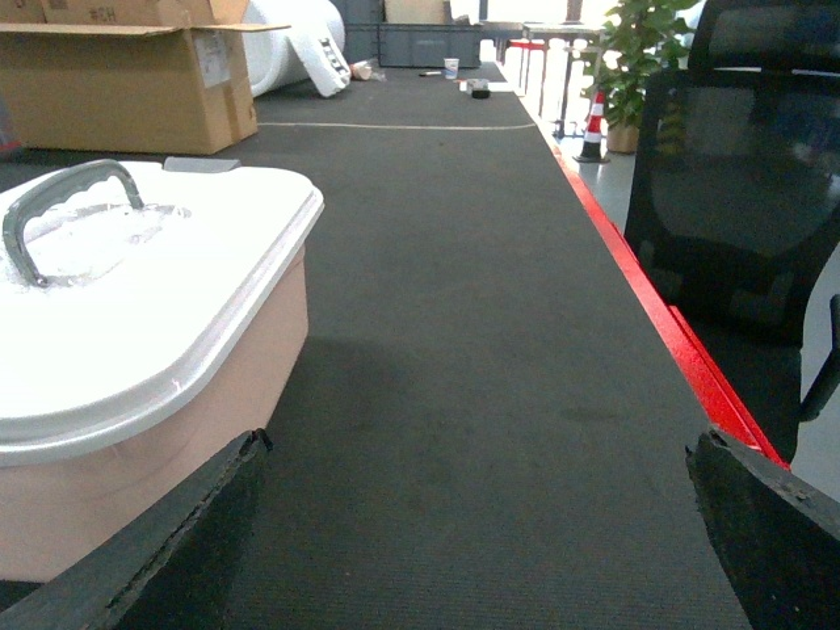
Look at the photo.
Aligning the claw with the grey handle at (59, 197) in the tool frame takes 24.3cm left and 2.3cm down.
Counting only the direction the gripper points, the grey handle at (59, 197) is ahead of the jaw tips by 24.2cm.
